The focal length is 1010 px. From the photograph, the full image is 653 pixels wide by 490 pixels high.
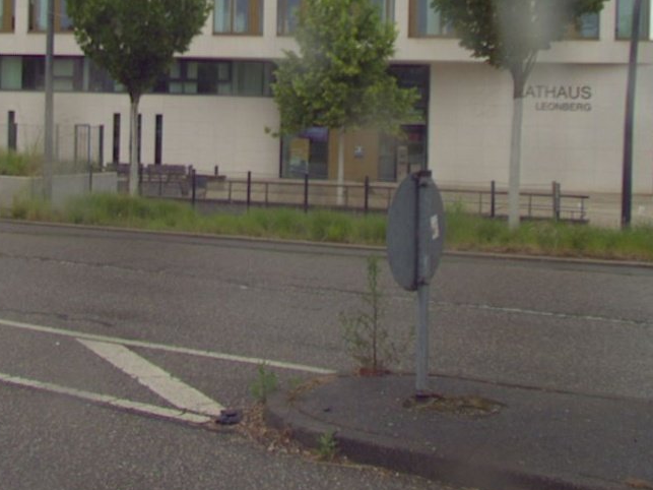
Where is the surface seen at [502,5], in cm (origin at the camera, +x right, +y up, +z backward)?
(248, 331, -1462)

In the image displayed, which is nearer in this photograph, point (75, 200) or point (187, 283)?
point (187, 283)

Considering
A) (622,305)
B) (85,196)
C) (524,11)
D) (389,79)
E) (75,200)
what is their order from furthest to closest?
(389,79) → (85,196) → (75,200) → (524,11) → (622,305)

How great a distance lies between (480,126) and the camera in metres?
52.7

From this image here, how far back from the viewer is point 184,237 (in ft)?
49.3

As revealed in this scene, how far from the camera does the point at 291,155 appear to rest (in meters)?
54.7

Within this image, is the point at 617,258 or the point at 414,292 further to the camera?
the point at 617,258

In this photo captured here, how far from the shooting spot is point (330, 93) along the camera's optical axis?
28.2 meters

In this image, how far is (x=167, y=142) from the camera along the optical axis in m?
52.2

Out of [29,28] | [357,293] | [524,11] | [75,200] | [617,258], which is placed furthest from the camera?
[29,28]

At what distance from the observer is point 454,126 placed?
174 feet

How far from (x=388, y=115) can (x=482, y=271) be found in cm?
1716

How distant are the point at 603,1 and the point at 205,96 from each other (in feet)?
147

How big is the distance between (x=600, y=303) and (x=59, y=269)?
562cm

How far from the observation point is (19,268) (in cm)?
1146

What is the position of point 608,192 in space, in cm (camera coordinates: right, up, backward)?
(1342, 261, -5177)

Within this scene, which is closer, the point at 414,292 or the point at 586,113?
the point at 414,292

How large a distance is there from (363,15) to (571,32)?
44.1ft

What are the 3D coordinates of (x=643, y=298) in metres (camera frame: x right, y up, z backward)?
(2.89, -0.44, -10.10)

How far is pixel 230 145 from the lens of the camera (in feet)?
173

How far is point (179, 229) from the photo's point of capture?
15817 millimetres

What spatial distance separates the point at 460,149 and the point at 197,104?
536 inches

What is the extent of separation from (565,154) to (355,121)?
25859 mm
